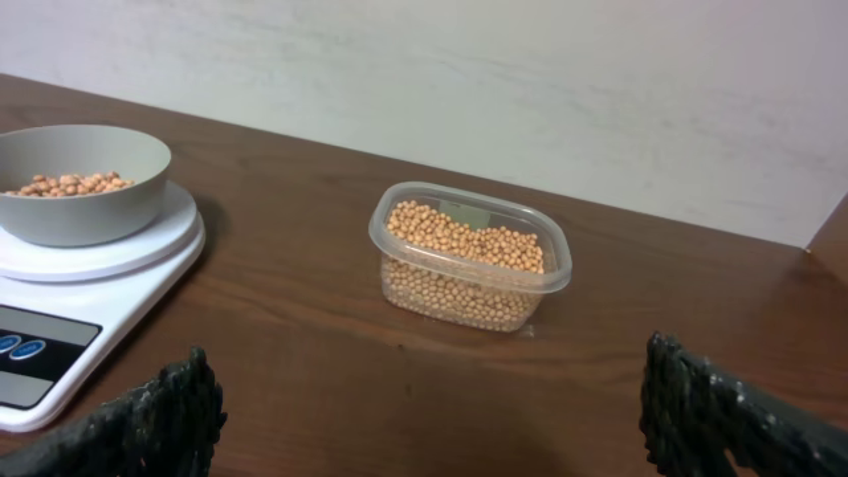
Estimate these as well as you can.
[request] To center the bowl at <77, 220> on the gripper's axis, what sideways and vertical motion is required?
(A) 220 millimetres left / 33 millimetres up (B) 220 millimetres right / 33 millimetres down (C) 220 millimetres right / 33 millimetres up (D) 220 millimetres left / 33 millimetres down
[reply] (D)
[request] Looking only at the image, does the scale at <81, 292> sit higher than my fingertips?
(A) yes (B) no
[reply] (A)
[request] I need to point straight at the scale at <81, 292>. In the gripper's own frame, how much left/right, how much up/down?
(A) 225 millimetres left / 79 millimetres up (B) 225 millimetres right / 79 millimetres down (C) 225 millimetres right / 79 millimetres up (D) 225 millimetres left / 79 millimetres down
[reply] (D)
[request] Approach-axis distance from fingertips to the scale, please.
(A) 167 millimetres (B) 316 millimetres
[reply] (A)
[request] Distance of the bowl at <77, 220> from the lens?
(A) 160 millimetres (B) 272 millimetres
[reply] (B)
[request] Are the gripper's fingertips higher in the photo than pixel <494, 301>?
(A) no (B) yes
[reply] (A)
